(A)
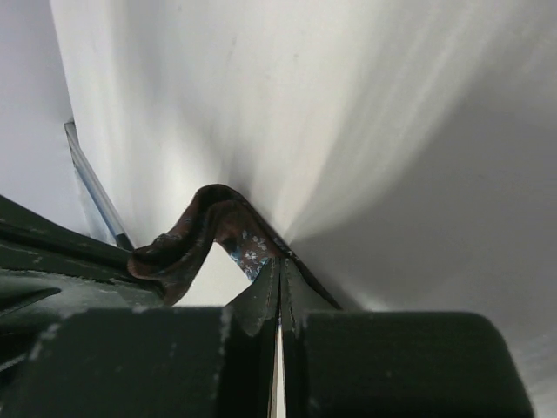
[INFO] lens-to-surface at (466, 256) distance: 3.7 inches
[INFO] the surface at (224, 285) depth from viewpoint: 8.6 inches
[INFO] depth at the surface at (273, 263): 4.9 inches
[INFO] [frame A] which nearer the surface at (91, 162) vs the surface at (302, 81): the surface at (302, 81)
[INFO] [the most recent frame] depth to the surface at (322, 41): 4.1 inches
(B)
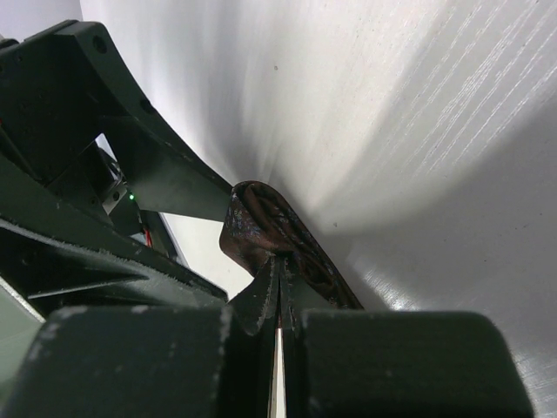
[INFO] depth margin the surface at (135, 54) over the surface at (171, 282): 6.3 inches
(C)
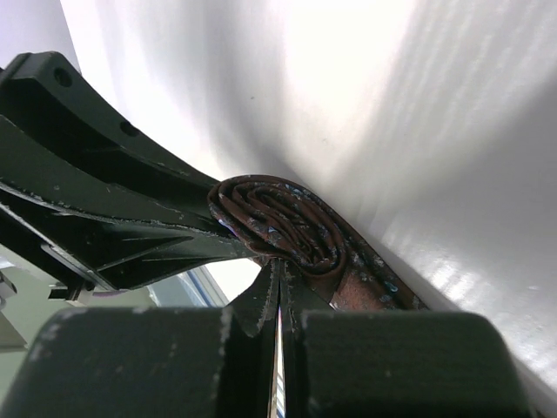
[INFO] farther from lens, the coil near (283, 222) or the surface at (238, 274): the surface at (238, 274)
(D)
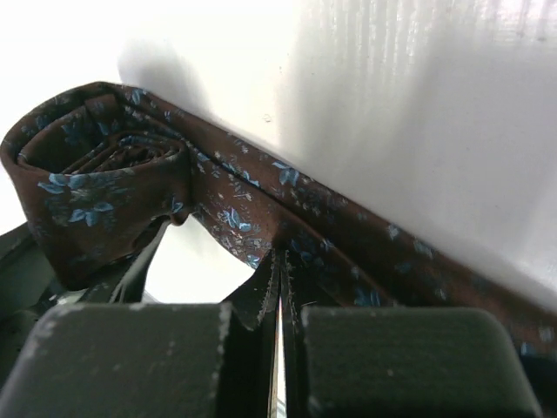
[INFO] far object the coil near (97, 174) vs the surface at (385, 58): the coil near (97, 174)
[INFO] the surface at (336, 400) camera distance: 1.2 inches
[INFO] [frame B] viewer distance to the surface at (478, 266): 3.7 inches
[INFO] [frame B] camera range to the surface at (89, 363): 1.3 inches
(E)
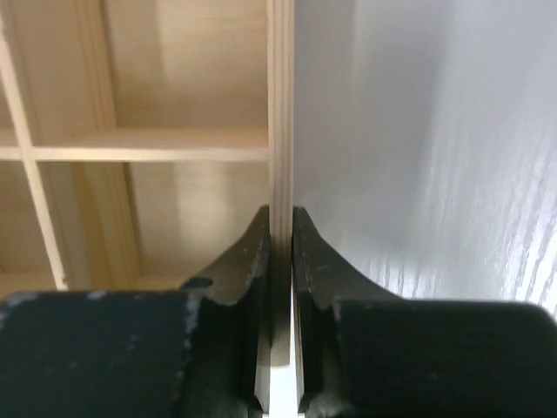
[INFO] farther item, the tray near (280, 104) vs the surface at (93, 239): the surface at (93, 239)
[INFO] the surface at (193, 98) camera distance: 5.7 inches
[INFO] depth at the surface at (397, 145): 5.4 inches
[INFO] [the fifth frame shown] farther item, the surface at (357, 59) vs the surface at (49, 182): the surface at (357, 59)
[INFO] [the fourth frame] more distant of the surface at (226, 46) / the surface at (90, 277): the surface at (90, 277)
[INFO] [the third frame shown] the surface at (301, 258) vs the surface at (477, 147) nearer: the surface at (477, 147)
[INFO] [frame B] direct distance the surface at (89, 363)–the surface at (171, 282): 4.6 inches
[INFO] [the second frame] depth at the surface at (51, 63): 5.8 inches
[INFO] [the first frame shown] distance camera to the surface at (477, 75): 3.0 inches
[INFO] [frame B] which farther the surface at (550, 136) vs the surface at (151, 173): the surface at (151, 173)
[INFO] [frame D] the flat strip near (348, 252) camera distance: 5.1 inches
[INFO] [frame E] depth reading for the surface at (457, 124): 5.2 inches
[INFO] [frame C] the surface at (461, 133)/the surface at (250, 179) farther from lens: the surface at (250, 179)
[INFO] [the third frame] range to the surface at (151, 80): 11.6 inches
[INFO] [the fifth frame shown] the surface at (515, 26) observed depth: 4.8 inches
